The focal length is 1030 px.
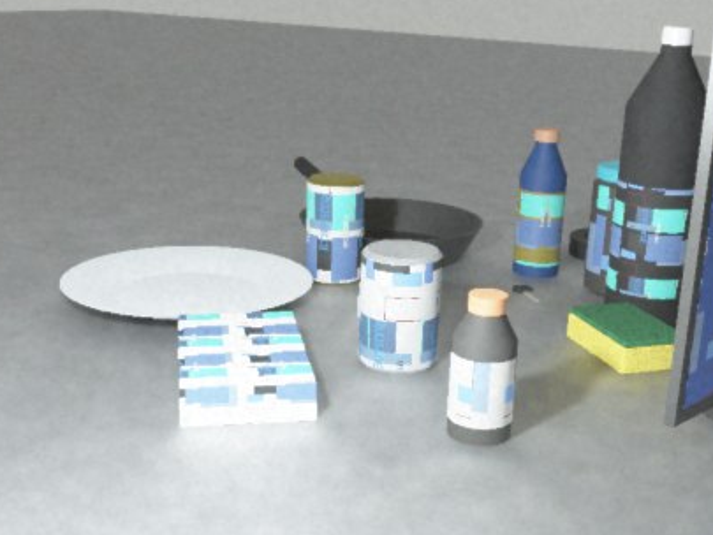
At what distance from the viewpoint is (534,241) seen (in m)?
1.243

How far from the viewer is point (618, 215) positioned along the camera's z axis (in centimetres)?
106.5

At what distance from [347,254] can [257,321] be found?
242 mm

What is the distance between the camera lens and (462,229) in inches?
54.50

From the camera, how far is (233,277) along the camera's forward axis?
1205mm

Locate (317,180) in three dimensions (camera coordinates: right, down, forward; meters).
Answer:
(-0.043, -0.098, 1.171)

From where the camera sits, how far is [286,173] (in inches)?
72.21

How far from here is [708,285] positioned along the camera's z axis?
652 millimetres

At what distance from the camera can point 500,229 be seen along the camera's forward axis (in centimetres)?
148.8

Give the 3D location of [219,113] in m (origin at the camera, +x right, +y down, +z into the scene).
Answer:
(-0.330, -0.371, 2.518)

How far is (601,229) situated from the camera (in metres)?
1.169

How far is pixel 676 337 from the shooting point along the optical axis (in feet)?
2.144

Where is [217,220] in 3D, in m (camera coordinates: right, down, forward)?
(-0.197, -0.066, 1.481)
